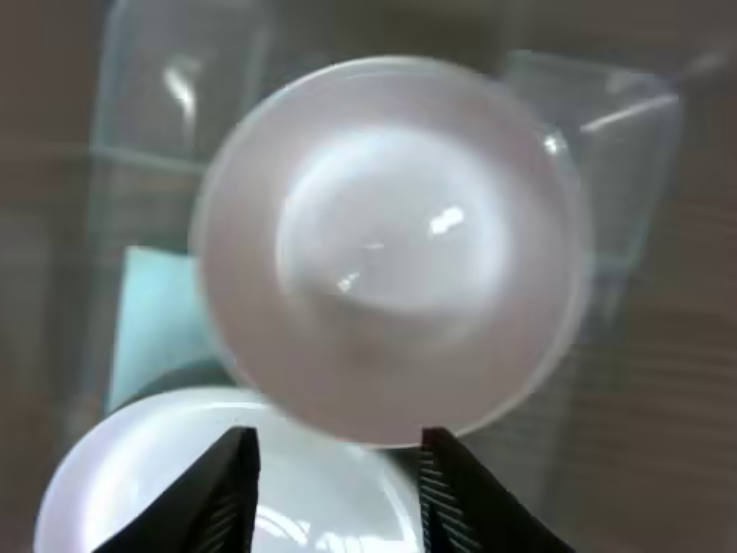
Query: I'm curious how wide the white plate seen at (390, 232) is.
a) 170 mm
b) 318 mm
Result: a
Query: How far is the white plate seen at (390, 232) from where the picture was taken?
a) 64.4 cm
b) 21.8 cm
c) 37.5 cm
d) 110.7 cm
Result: b
